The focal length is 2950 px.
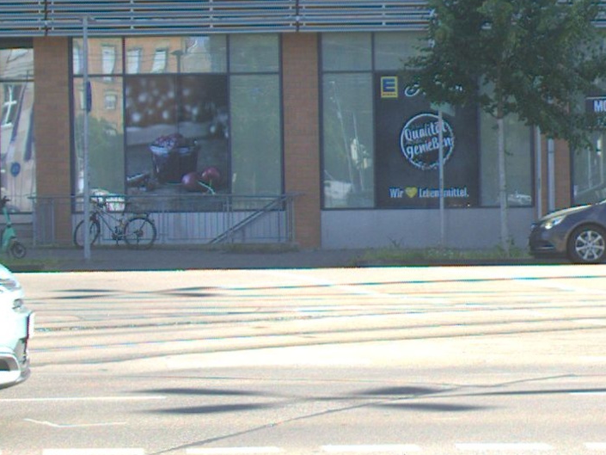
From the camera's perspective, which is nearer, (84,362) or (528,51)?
(84,362)

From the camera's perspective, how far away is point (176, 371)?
20.7 m

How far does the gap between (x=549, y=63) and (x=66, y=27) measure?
13.4 metres

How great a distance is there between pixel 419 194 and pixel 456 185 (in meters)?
0.82

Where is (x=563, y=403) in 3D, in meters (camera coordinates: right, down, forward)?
(1.56, 1.05, 17.57)

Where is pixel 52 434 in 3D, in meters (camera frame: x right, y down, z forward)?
(-1.35, 1.11, 16.00)

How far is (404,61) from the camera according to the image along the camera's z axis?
207ft

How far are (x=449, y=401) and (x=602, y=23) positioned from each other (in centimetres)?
3540

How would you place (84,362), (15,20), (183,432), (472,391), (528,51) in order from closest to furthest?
(183,432) < (472,391) < (84,362) < (528,51) < (15,20)

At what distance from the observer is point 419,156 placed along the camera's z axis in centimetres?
6310

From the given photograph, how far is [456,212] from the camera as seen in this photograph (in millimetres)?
63077

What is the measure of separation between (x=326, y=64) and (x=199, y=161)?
341cm

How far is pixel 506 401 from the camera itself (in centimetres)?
1792

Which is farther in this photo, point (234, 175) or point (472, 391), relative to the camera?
point (234, 175)

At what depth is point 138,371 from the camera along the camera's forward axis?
20741 millimetres

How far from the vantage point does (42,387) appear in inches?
746

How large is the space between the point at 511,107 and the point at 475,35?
9.88 metres

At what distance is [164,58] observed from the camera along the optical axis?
6360 centimetres

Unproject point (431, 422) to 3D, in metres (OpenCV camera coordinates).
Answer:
(0.72, 1.08, 16.36)

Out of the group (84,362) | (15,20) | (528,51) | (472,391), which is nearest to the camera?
(472,391)

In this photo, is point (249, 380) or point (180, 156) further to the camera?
point (180, 156)

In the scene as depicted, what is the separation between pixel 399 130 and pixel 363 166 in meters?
1.10

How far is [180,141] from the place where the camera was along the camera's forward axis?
63.6 metres
